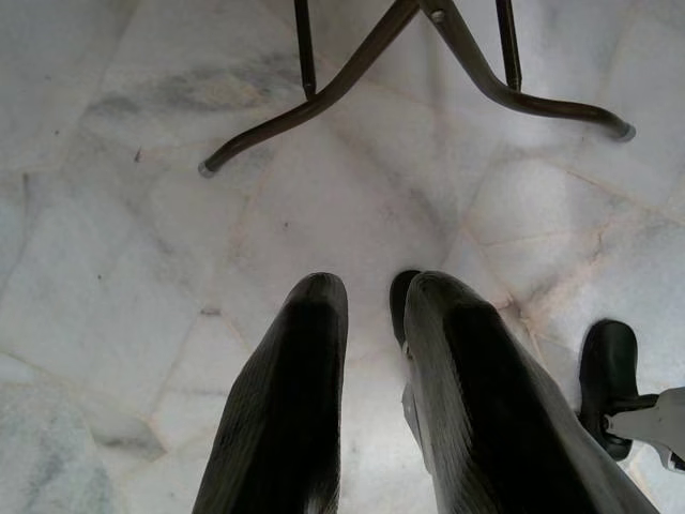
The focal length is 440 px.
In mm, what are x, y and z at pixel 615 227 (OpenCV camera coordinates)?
(410, -43, 655)

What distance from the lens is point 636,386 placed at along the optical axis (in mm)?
620

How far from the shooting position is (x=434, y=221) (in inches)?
26.62

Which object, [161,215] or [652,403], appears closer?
[652,403]

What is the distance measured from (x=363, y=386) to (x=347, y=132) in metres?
0.400

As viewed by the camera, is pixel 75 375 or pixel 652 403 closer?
pixel 652 403

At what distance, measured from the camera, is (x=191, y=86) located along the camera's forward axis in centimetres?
72.7

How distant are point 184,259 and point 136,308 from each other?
0.115m

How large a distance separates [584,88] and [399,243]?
0.376 meters

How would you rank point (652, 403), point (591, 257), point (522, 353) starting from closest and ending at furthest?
point (522, 353) → point (652, 403) → point (591, 257)

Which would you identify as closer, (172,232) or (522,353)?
(522,353)

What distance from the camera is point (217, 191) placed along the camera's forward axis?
0.708 metres

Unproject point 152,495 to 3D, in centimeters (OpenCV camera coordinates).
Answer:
(-31.2, 38.7, 69.8)

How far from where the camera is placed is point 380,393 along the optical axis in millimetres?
669

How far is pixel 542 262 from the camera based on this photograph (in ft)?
2.165

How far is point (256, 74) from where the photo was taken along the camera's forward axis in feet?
2.338

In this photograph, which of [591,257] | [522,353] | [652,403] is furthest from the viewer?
[591,257]

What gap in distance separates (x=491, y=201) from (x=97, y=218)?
645 millimetres

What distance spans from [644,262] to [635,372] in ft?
0.533

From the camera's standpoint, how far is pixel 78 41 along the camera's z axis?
792 millimetres

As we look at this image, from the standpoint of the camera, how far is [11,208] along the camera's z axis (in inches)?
29.48

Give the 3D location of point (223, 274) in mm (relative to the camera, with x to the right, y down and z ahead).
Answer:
(-197, 30, 700)

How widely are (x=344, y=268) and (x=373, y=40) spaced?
0.350m
